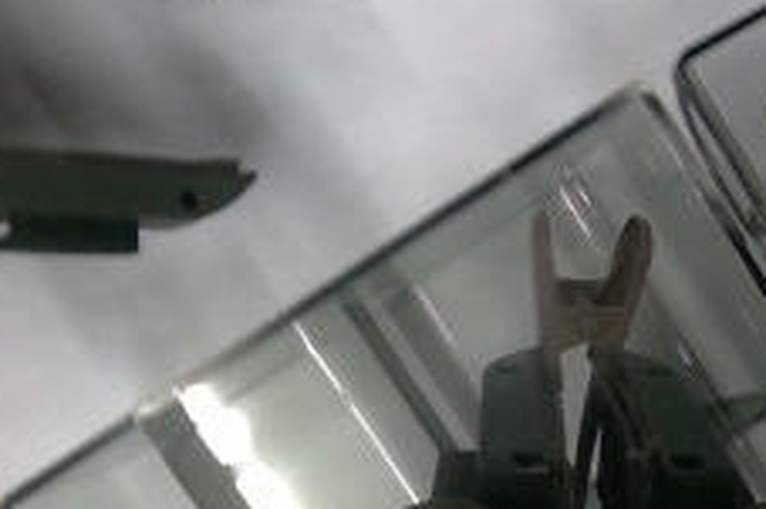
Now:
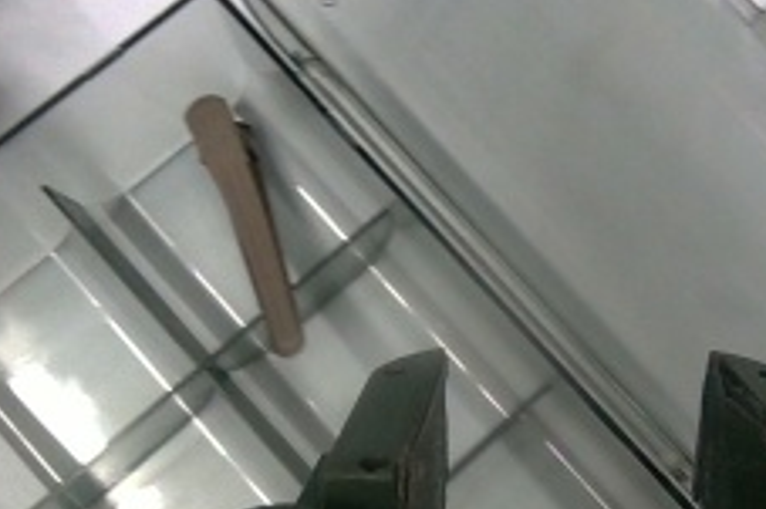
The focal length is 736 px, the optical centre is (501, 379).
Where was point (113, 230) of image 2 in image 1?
[391, 329]
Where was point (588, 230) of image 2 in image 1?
out of view
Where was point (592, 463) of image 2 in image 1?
out of view
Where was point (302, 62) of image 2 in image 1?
[759, 230]
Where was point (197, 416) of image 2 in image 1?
out of view
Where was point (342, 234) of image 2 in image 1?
hidden
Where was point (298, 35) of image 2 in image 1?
[753, 180]
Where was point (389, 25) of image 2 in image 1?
out of view
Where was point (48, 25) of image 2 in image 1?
[329, 25]
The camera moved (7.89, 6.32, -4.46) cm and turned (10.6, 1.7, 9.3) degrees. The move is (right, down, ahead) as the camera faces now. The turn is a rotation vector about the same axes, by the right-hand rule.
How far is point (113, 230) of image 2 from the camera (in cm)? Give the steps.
Same point in image 1: (391, 329)
Lens distortion: small
Without the rotation = (391, 329) rotated by (-10.6, -1.7, -9.3) degrees = (372, 486)
Parallax in x = 372 - 113 = 259 px
Pixels from centre = 372 - 501 = -129 px
Depth = (focal length × move right - pixels from centre × move ahead) / parallax = (736 × 7.89 - (-129) × (-4.46)) / 259 = (5807.04 - 575.34) / 259 = 5231.7 / 259 = 20.2 cm
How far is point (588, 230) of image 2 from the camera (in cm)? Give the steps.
Same point in image 1: out of view, so can't triangulate
Depth ≈ 21.0 cm
